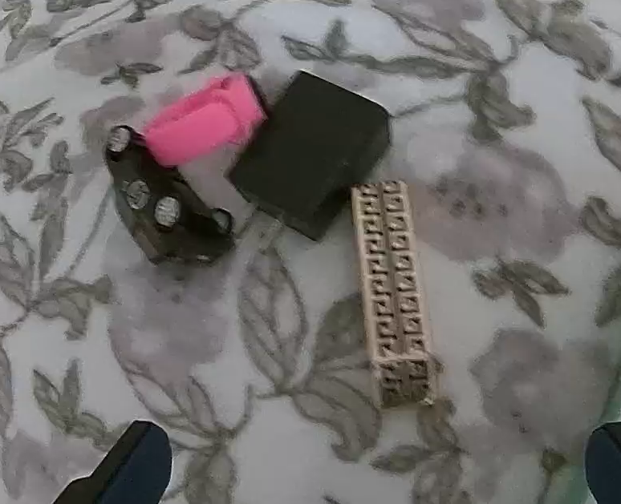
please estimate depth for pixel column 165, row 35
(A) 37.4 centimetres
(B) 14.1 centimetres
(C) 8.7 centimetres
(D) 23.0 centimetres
D
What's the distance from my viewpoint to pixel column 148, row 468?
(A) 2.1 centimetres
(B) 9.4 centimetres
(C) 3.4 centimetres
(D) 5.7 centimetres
B
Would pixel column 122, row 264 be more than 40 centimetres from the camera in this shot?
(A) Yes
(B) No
B
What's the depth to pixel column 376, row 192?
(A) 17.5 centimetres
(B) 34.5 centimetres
A
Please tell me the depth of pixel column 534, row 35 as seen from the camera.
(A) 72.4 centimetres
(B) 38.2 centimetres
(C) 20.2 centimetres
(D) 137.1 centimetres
C
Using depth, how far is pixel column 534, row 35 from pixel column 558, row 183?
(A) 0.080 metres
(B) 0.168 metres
A
